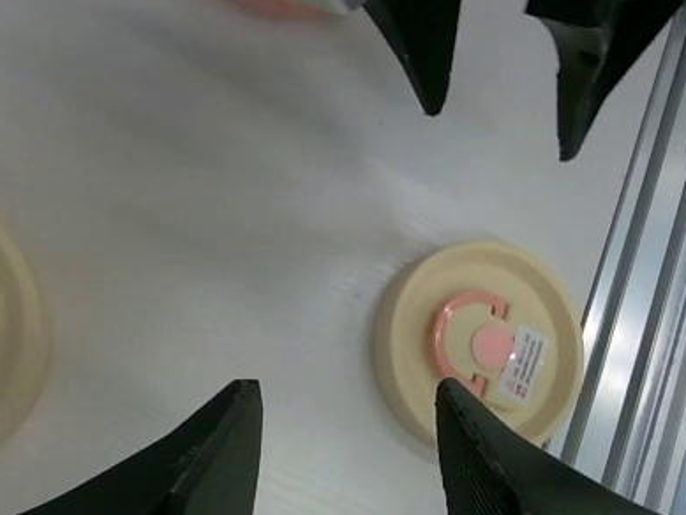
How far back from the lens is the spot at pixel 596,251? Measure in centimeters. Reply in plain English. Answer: 41.5 centimetres, roughly.
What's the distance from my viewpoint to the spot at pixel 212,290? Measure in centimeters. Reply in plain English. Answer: Looks like 33.7 centimetres.
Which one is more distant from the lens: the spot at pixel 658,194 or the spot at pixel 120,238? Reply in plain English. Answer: Farther: the spot at pixel 658,194
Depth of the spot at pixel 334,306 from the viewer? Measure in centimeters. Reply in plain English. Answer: About 35.5 centimetres.
